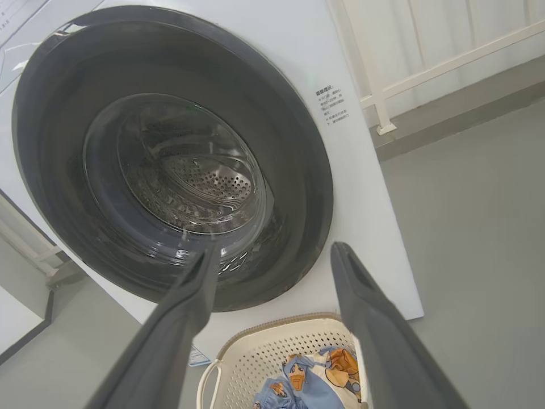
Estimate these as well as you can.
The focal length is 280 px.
Prompt: does the spot at pixel <186, 188> exceed 80 cm in distance from the camera
Return a boolean.
Response: False

Prompt: How far away from the viewer does the spot at pixel <233, 228> sit? (Unit: centimetres) A rough figure will do.
Response: Roughly 52 cm.

Prompt: At which pixel can you see the door, and how far away, in centimetres?
Response: <52, 170>, 42 cm

